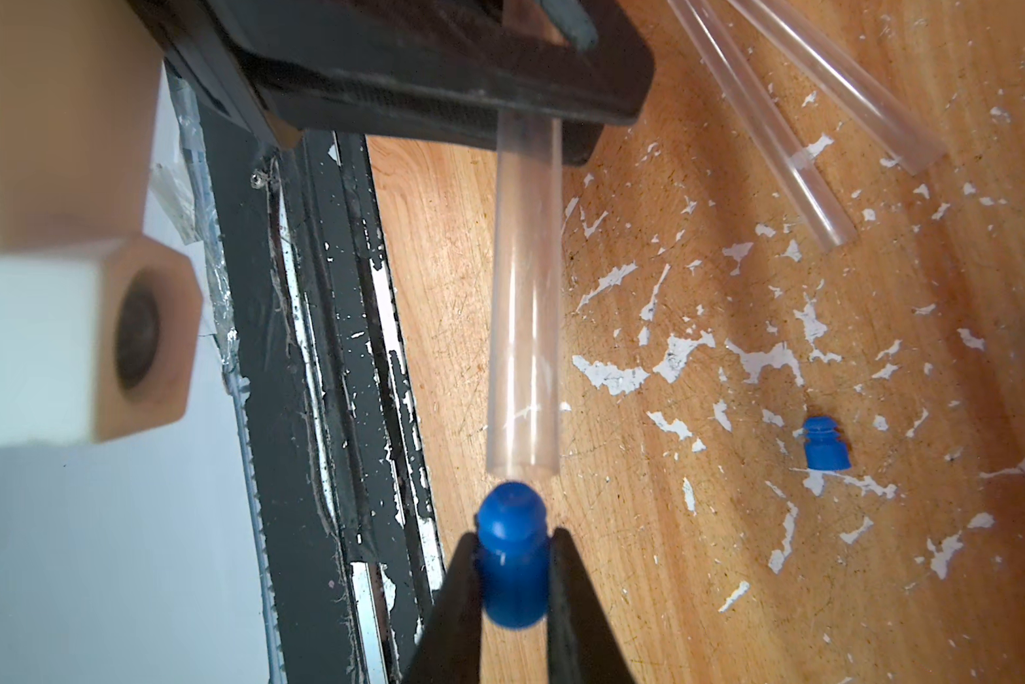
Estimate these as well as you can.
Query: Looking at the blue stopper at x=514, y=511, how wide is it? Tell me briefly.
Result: The span of the blue stopper at x=514, y=511 from edge to edge is 1.3 cm.
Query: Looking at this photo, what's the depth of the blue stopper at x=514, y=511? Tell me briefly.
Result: The blue stopper at x=514, y=511 is at a depth of 8.1 cm.
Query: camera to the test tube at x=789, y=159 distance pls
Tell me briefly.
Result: In camera coordinates, the test tube at x=789, y=159 has a depth of 20.8 cm.
